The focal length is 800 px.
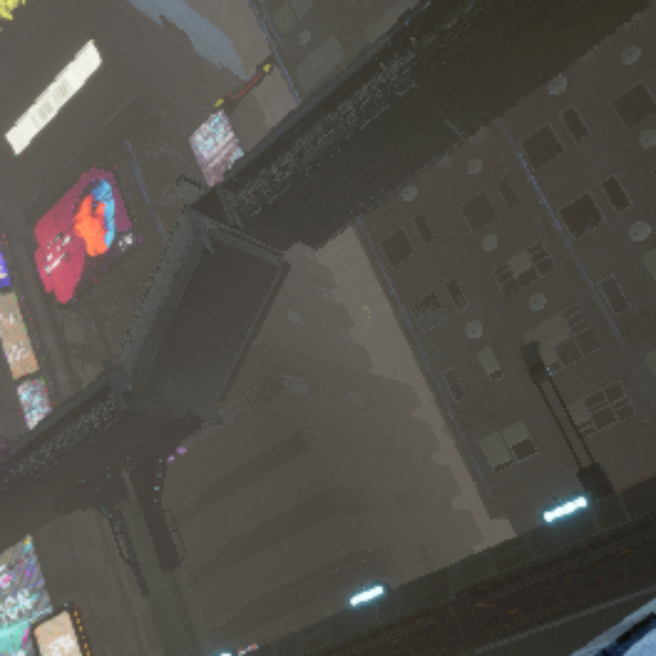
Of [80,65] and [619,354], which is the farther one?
[80,65]

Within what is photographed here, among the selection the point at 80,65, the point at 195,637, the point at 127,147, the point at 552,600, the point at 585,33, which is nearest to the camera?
the point at 552,600

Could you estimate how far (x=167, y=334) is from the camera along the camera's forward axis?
26.4 meters

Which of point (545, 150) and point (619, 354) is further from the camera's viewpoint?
point (545, 150)

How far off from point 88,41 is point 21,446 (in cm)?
2541

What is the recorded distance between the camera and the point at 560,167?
30.3 metres

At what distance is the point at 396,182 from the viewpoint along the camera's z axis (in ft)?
90.3

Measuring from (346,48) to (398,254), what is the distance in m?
9.06

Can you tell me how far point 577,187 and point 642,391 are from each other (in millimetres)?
7361

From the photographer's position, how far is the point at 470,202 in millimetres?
33387

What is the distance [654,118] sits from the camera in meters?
30.6

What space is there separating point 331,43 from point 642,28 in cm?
1170

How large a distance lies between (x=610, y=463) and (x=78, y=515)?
96.4 ft

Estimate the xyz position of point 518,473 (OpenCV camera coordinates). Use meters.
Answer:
(6.57, 5.33, 28.69)

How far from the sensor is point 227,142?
2021 inches

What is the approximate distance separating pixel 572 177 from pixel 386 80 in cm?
946

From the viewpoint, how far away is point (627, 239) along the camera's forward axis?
2867 centimetres

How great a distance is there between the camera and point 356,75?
77.1ft

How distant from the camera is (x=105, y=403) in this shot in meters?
26.6

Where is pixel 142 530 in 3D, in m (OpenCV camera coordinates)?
(-6.92, 7.56, 28.15)

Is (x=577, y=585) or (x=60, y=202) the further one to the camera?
(x=60, y=202)

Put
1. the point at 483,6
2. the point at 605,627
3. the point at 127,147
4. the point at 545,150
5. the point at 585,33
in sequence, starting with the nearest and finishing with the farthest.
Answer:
1. the point at 605,627
2. the point at 483,6
3. the point at 585,33
4. the point at 545,150
5. the point at 127,147

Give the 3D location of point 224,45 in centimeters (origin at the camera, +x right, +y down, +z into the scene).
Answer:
(-781, -1933, 6085)
